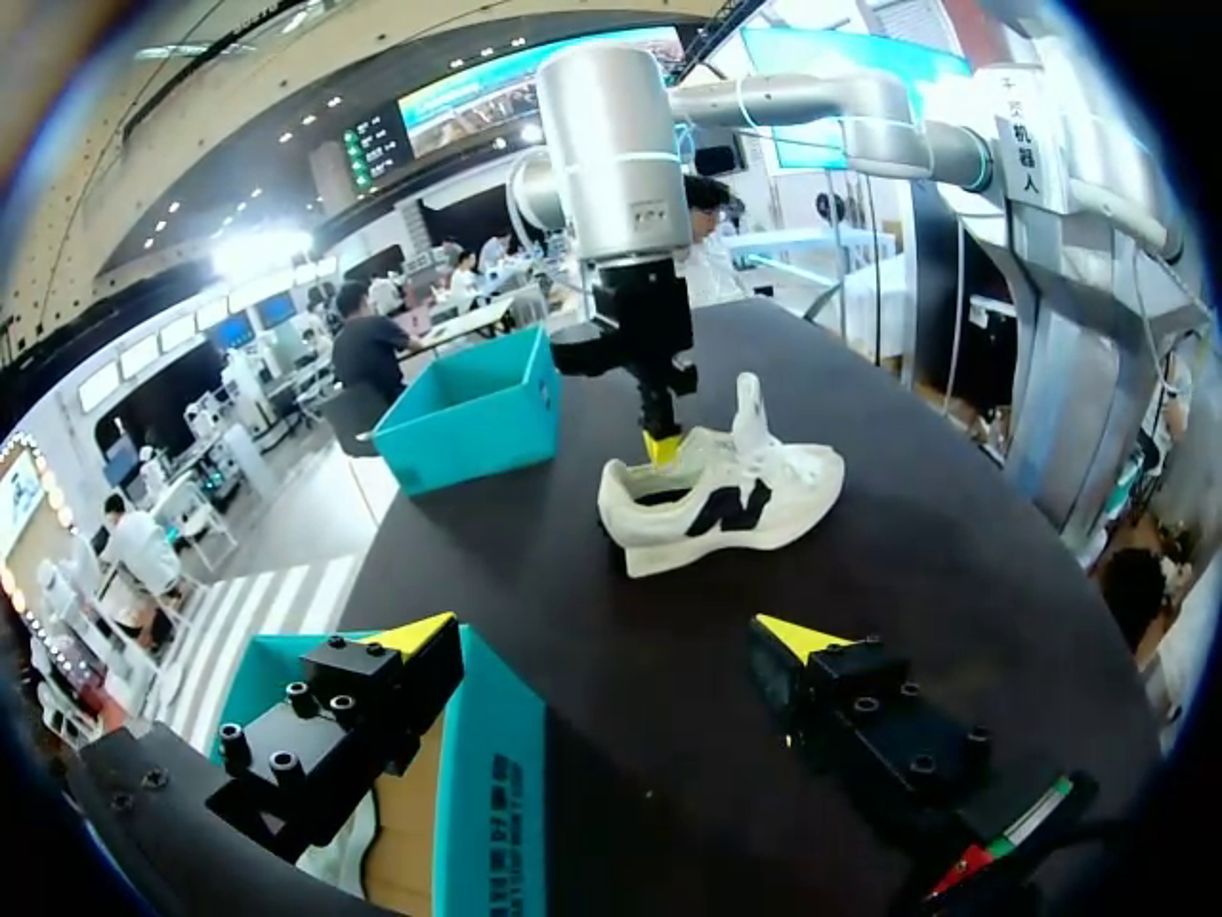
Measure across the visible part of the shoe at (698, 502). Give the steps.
Actual size: about 20.5 cm
Edges: (625, 551), (787, 445)
Size in pixels = sqrt((787 - 625)^2 + (551 - 445)^2) = 194 px
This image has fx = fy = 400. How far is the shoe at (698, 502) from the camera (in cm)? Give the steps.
Distance = focal length * actual size / size in pixels = 400 * 20.5 / 194 = 42.3 cm
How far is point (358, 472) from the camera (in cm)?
274.7
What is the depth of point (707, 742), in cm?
26.7
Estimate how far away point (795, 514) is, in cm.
39.7
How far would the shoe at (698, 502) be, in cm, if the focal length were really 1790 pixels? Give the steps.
Distance = focal length * actual size / size in pixels = 1790 * 20.5 / 194 = 189.1 cm
